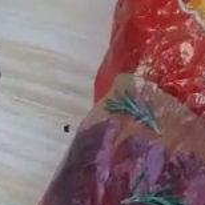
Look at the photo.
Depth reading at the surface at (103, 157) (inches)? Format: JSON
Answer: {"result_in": 5.4}
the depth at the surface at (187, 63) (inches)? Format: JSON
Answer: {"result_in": 5.3}
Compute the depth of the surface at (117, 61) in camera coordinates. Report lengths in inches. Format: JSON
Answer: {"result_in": 5.8}
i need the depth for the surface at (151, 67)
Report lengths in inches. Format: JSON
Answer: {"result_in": 5.4}
